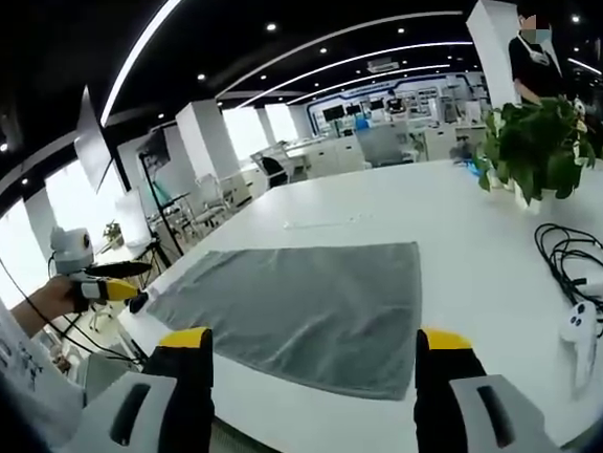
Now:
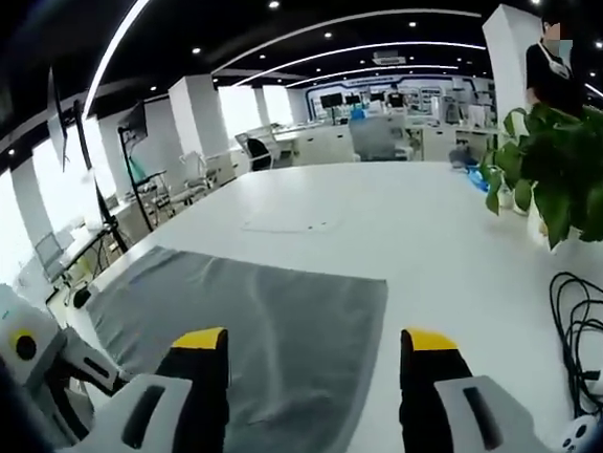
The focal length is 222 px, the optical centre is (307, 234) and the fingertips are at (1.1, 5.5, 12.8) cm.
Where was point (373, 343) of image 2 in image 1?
[416, 281]
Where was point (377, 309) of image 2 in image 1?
[415, 261]
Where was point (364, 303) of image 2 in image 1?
[405, 258]
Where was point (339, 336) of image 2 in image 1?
[393, 279]
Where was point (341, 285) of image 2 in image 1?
[387, 249]
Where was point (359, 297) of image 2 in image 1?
[400, 255]
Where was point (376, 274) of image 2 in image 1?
[408, 240]
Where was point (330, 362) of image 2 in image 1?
[390, 296]
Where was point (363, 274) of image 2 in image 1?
[399, 241]
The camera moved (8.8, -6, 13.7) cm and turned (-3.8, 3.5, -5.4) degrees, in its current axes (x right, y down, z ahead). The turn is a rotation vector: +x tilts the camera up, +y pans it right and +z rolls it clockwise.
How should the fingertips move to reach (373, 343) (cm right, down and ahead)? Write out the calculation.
Match in image 1: (416, 281)
Lens distortion: too large to triangulate
Depth ≈ 23.6 cm
Right of the camera ≈ 7.9 cm
Down from the camera ≈ 13.1 cm
Offset = (right, down, depth) - fingertips = (7.9, 13.1, 23.6) - (1.1, 5.5, 12.8) = (6.8, 7.6, 10.8) cm
Would closing now pinch that exact spot? no
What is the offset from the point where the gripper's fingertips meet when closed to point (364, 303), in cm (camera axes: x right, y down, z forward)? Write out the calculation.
Match in image 1: (405, 258)
Lens distortion: small
Corrected for the turn = (405, 258) rotated by (3.8, -3.5, 5.4) degrees = (387, 251)
Parallax in y = 251 - 303 = -52 px
Pixels from centre = 251 - 234 = 17 px
Depth = (focal length · move down - pixels from centre · move ahead) / parallax = (222 · (-6) - 17 · 13.7) / (-52) = (-1332 - 232.9) / (-52) = -1564.9 / (-52) = 30.1 cm
Right of the camera ≈ 8.2 cm
Down from the camera ≈ 9.9 cm
Offset = (right, down, depth) - fingertips = (8.2, 9.9, 30.1) - (1.1, 5.5, 12.8) = (7.1, 4.4, 17.3) cm
Would closing now pinch that exact spot? no
